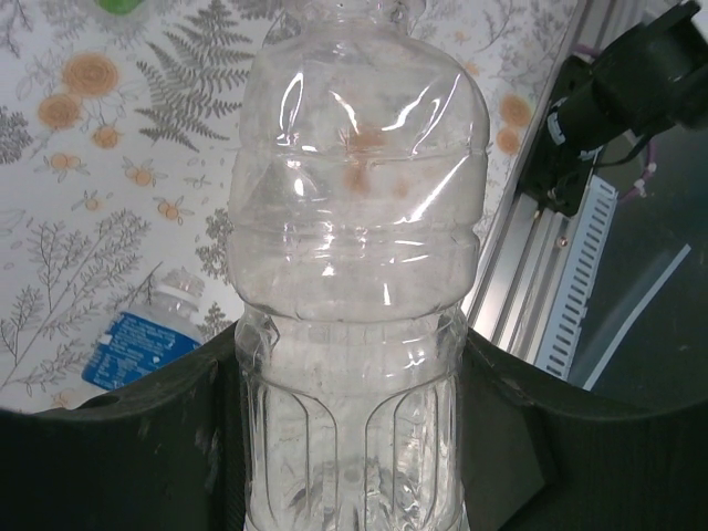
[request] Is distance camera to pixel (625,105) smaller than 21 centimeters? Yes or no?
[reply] No.
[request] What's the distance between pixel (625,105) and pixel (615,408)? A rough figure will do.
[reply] 39 centimeters.
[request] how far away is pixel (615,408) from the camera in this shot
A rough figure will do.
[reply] 7 centimeters.
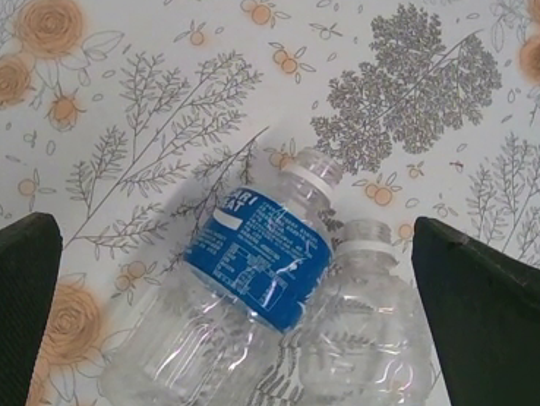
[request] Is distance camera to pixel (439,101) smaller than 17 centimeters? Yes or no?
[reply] No.
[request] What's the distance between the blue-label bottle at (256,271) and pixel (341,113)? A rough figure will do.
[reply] 13 centimeters.
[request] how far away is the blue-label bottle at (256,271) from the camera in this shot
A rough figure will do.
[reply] 27 centimeters.
